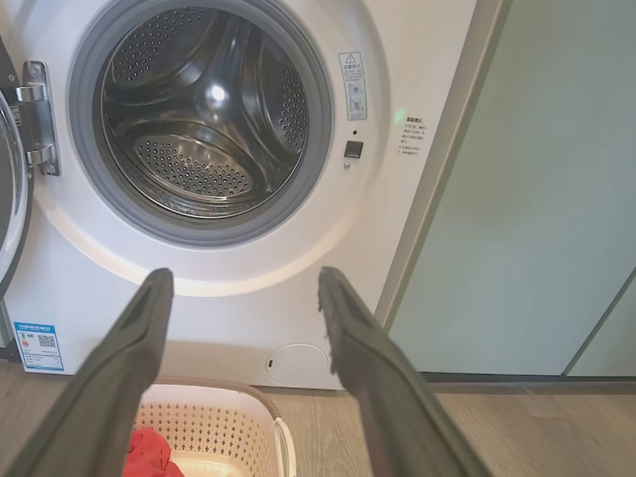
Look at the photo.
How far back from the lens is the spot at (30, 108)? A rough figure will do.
40 cm.
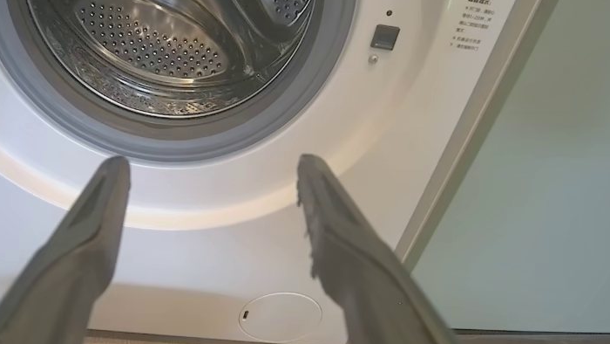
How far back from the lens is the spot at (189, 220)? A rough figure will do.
49 cm.
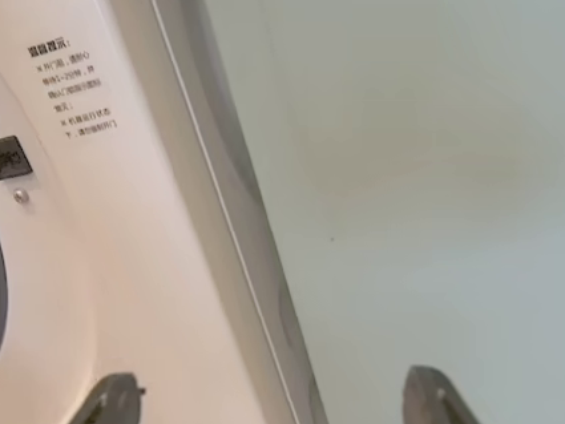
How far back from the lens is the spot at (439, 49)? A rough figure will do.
30 cm.
